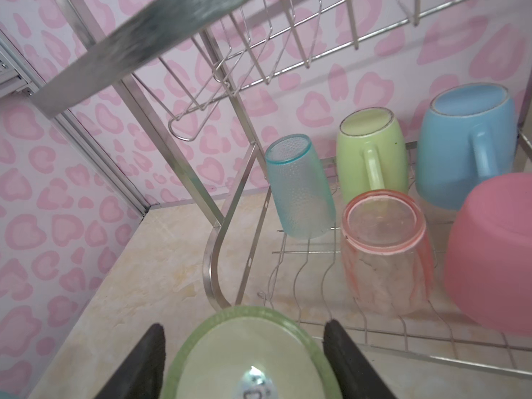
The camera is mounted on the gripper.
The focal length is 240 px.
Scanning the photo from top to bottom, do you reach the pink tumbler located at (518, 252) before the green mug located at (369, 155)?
No
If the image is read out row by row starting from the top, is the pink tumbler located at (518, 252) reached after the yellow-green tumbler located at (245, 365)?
No
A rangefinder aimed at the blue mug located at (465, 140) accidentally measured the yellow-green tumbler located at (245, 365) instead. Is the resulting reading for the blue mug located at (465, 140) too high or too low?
Too low
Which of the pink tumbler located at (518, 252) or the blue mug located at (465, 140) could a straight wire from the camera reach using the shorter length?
The pink tumbler
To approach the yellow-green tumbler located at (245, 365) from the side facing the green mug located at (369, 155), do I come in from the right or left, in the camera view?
Right
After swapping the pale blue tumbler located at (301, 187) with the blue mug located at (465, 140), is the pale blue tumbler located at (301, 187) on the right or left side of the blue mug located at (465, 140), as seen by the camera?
Right
